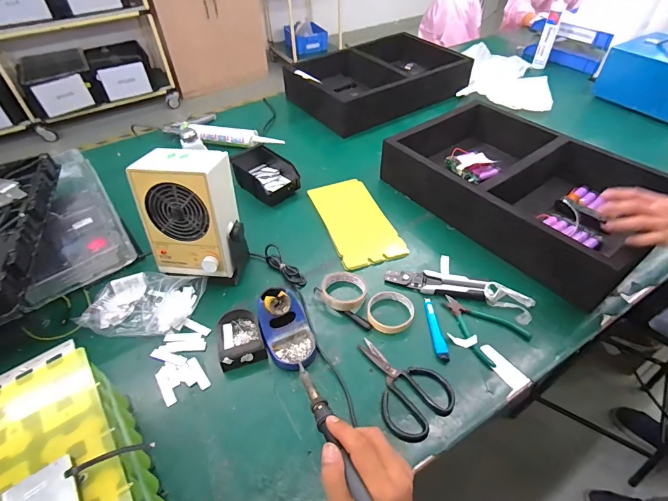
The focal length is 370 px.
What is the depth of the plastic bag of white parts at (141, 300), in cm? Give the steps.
Opposite edges: (77, 323), (205, 279)
Actual span across the view ≈ 25.5 cm
Span in the image = √((205 − 77)² + (323 − 279)²) = 135 px
Distance from the camera = focal length × actual span / span in the image = 370 × 25.5 / 135 = 69.9 cm
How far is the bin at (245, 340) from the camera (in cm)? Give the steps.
Opposite edges: (229, 311), (246, 364)
Actual span across the view ≈ 9.7 cm
Span in the image = √((246 − 229)² + (364 − 311)²) = 56 px
Distance from the camera = focal length × actual span / span in the image = 370 × 9.7 / 56 = 64.1 cm
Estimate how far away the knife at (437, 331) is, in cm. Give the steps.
Opposite edges: (428, 298), (444, 362)
Actual span across the view ≈ 11.7 cm
Span in the image = √((444 − 428)² + (362 − 298)²) = 66 px
Distance from the camera = focal length × actual span / span in the image = 370 × 11.7 / 66 = 65.6 cm
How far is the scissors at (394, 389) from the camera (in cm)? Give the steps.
Opposite edges: (366, 339), (445, 416)
Actual span across the view ≈ 17.4 cm
Span in the image = √((445 − 366)² + (416 − 339)²) = 110 px
Distance from the camera = focal length × actual span / span in the image = 370 × 17.4 / 110 = 58.5 cm
